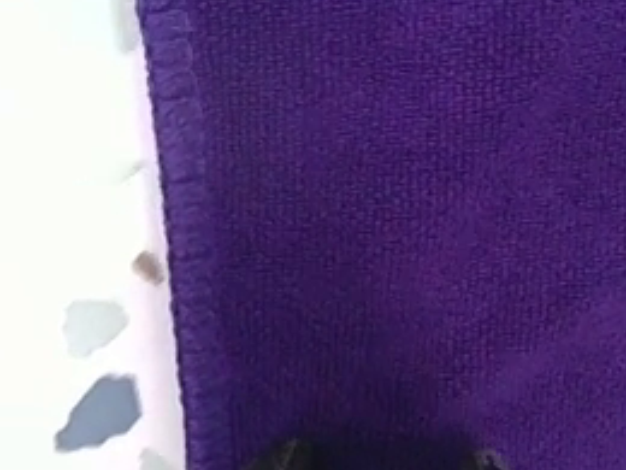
What's the distance between the spot at pixel (15,80) and the spot at pixel (302,206)?
[1] 1.6 inches
[2] 2.9 inches
1

Find the depth of the spot at pixel (319,8).
[1] 5.0 inches
[2] 1.4 inches
[3] 2.7 inches
[4] 9.4 inches
1

I'd like the distance from the camera to the spot at pixel (162,263).
[1] 2.5 inches
[2] 5.5 inches
[3] 3.7 inches
[4] 1.6 inches
2

How far away from the viewer does the spot at pixel (444,418) sit?
[1] 3.8 inches
[2] 2.5 inches
[3] 5.8 inches
3

Give me the range from the camera to the spot at pixel (456,304).
[1] 5.5 inches
[2] 2.8 inches
1

Find the distance between the spot at pixel (359,56) and the camera.
[1] 5.1 inches
[2] 18.2 inches
[3] 34.5 inches
[4] 9.6 inches
1

